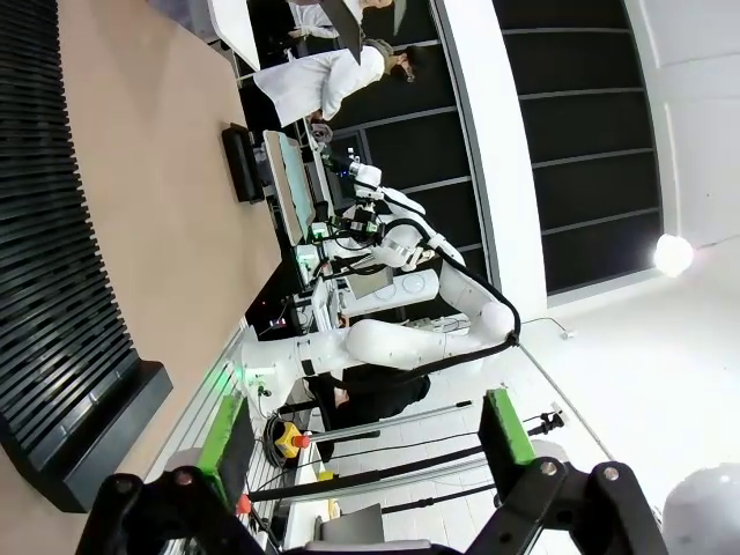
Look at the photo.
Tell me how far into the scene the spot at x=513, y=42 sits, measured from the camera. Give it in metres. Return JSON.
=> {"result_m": 4.4}
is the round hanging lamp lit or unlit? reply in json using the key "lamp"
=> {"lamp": "lit"}
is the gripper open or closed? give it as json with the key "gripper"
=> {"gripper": "open"}
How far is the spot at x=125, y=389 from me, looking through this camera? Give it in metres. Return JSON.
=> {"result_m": 0.3}
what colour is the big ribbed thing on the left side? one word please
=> black
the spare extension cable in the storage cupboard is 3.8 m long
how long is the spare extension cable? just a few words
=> 3.8 m long
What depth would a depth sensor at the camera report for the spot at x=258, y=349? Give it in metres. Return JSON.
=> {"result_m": 1.0}
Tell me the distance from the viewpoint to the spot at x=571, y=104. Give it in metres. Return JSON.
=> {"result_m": 4.6}
